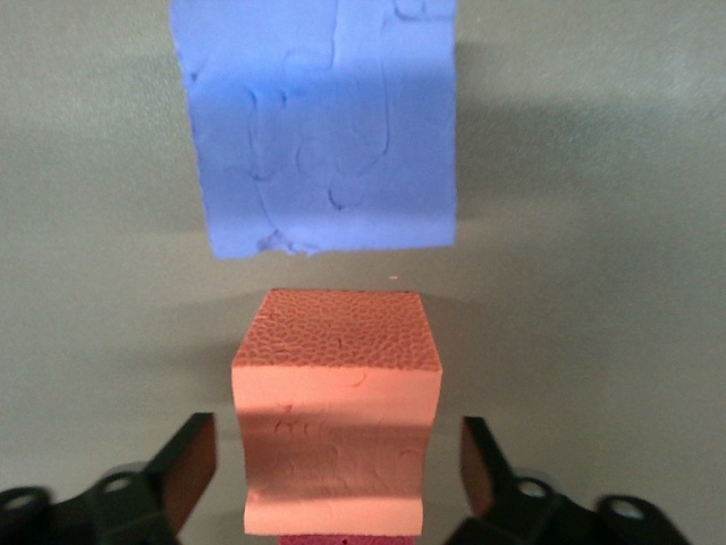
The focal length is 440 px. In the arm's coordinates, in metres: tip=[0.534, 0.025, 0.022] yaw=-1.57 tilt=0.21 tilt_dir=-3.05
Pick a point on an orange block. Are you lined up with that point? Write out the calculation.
Orange block: at (336, 369)
Spot straight below the gripper: (338, 443)
Gap right in the picture ≈ 0.003 m
Gap up in the picture ≈ 0.047 m
Picture right, in the arm's axes = (cos(yaw), sin(yaw)) = (cos(-1.57), sin(-1.57)) = (0.001, -1.000)
Picture up, in the arm's axes = (-sin(yaw), cos(yaw)) = (1.000, 0.001)
Move = gap right × picture right + gap up × picture up = 0.003 × (0.001, -1.000) + 0.047 × (1.000, 0.001) = (0.047, -0.003) m
Target = tip + move = (0.534, 0.025) + (0.047, -0.003) = (0.581, 0.022) m
Distance to move = √(0.047² + (-0.003)²) = 0.047 m
Lined up (within 0.02 m)? 0.047 ≥ 0.02, so no
